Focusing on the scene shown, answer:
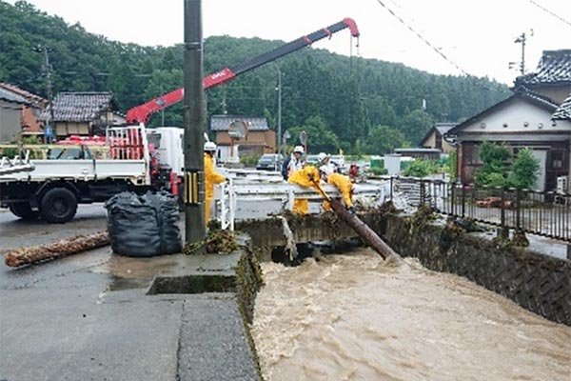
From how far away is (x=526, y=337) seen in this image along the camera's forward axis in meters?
7.55

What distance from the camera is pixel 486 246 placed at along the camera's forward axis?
989 centimetres

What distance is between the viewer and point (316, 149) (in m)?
61.2

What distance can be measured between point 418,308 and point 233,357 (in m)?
5.20

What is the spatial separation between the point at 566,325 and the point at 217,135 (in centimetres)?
5562

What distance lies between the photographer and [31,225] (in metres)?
12.3

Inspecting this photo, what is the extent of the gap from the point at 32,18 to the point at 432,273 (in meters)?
49.4

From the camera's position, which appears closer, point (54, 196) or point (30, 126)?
point (54, 196)

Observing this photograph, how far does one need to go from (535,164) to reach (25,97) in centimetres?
2250

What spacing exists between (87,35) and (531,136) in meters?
49.5

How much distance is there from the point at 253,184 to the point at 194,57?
416 cm

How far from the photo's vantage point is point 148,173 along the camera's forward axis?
13141 millimetres

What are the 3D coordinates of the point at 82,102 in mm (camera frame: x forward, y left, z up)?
(44250, 15535, 6731)

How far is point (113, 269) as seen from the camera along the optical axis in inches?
293

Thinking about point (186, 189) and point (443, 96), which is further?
point (443, 96)

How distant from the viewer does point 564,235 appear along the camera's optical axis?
341 inches

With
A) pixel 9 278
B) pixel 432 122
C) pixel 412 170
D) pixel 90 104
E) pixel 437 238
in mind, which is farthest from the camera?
pixel 432 122

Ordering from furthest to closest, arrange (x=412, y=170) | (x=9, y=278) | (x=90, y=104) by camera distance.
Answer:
1. (x=90, y=104)
2. (x=412, y=170)
3. (x=9, y=278)

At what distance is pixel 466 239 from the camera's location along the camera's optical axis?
10.5m

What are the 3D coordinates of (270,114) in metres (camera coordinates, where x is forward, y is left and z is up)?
(67.69, 1.73, 8.85)

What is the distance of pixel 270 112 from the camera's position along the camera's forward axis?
67.9 m

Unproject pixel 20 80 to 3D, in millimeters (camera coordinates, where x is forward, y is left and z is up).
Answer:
(48219, 22082, 9158)

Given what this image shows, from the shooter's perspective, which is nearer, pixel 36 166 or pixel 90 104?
pixel 36 166
